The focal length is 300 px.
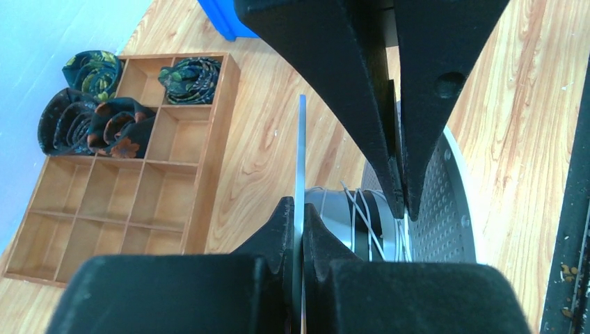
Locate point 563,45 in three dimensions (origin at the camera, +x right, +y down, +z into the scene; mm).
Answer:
(339, -161, 383)

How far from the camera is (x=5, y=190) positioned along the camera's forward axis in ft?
1.478

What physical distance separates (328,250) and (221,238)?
34.0 cm

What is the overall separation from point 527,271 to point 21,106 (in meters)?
0.695

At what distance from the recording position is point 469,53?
0.068 m

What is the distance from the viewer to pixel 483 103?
382 millimetres

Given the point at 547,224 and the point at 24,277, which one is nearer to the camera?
the point at 547,224

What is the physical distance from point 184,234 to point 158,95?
25.7 cm

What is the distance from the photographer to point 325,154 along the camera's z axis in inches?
15.96

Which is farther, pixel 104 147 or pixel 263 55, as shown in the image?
pixel 263 55

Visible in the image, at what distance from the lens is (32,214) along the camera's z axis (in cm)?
42.3

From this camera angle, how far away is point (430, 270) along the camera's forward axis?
0.033 meters

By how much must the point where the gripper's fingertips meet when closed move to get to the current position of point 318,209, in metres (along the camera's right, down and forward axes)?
(0.011, 0.004, 0.021)

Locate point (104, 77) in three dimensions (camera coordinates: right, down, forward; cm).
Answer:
(-31.6, -14.9, 48.0)

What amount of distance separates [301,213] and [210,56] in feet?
1.290

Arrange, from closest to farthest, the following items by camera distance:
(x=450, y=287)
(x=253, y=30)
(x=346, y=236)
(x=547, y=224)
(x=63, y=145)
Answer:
(x=450, y=287) → (x=253, y=30) → (x=346, y=236) → (x=547, y=224) → (x=63, y=145)

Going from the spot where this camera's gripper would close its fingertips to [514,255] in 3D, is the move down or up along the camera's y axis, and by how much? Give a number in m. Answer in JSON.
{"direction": "down", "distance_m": 0.074}

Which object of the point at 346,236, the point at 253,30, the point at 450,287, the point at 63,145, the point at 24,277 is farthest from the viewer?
the point at 63,145

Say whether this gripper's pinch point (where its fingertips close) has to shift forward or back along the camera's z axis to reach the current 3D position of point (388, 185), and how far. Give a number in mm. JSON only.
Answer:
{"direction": "back", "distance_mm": 29}

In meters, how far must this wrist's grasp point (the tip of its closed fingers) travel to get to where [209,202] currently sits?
0.285

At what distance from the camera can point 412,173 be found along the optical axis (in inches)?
4.37

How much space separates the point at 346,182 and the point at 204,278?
362 millimetres

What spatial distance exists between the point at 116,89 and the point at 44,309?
1.094ft

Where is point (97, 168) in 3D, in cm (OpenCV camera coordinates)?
(-29.1, -0.2, 42.7)

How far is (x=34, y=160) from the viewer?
47.5 cm

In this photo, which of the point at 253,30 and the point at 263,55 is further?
the point at 263,55

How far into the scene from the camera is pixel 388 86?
0.099m
